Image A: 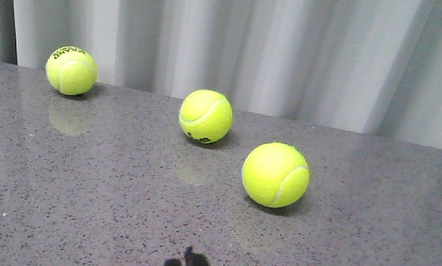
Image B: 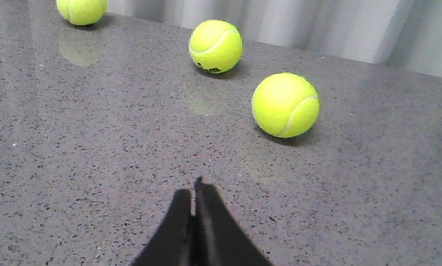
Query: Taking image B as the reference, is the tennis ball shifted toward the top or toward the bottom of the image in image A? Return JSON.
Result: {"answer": "toward the bottom"}
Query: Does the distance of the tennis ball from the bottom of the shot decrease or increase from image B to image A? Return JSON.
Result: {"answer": "decrease"}
